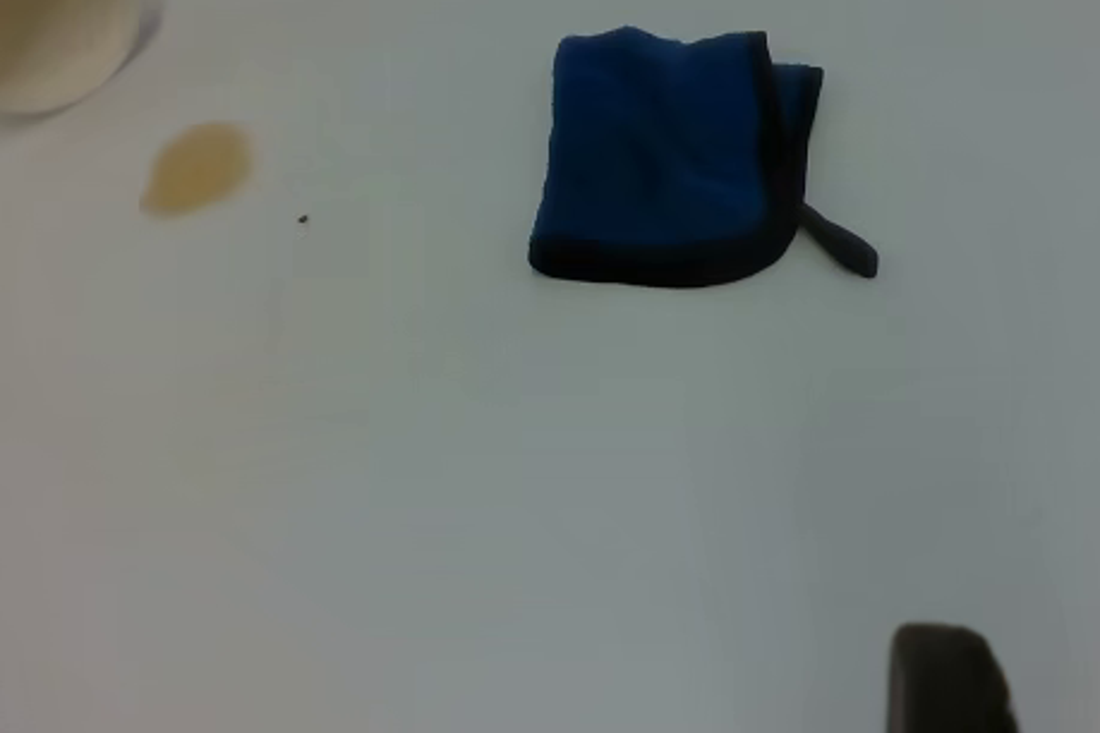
If you subtract the horizontal image position of the blue rag from that of the stain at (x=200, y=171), measured from the left edge, is the result positive?
A) no
B) yes
-> A) no
If some code reports x(the stain) < x(the blue rag) for this photo, which way across the image, left or right, does its x-axis run?
A) right
B) left
-> A) right
